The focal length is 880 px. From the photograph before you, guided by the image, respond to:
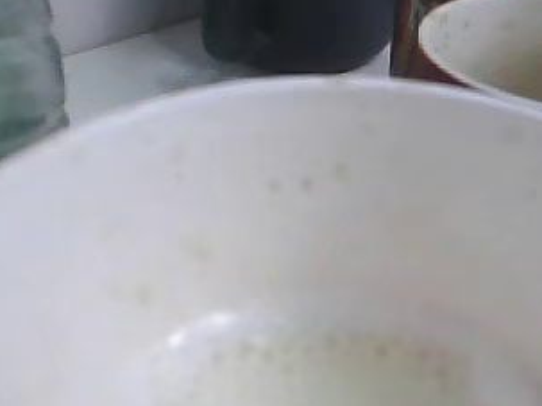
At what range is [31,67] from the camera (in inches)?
5.79

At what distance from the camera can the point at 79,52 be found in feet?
1.378

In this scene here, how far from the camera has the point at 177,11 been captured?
1.485 feet

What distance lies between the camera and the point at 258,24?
0.373 meters

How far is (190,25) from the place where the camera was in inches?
17.74

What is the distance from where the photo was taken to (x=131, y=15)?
434 millimetres

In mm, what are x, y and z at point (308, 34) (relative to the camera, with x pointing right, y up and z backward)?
(16, 71, -374)

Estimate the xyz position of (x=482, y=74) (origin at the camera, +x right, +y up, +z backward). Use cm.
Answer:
(5.5, 3.4, -23.0)

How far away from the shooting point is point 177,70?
40.0 cm

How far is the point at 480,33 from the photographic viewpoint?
0.228 meters

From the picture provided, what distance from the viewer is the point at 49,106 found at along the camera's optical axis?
0.153 meters
